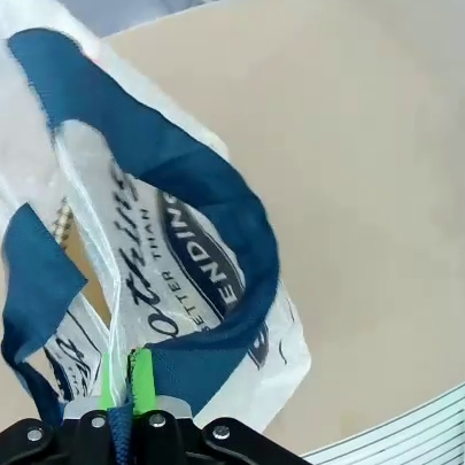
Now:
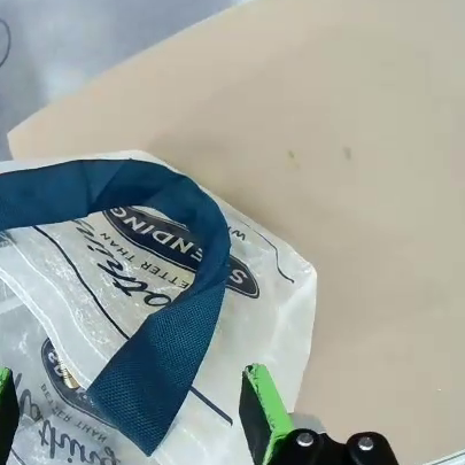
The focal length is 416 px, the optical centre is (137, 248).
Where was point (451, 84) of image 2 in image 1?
[208, 134]
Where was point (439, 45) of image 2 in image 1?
[201, 100]
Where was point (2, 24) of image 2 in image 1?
out of view
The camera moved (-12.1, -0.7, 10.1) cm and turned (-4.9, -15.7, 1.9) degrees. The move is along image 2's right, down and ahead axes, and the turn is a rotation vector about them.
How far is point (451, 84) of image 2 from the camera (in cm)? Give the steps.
In image 1: (208, 134)
Lens distortion: too large to triangulate
Estimated depth ≈ 31.4 cm
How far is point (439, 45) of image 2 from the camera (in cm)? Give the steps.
In image 1: (201, 100)
Lens distortion: too large to triangulate
Estimated depth ≈ 31.0 cm
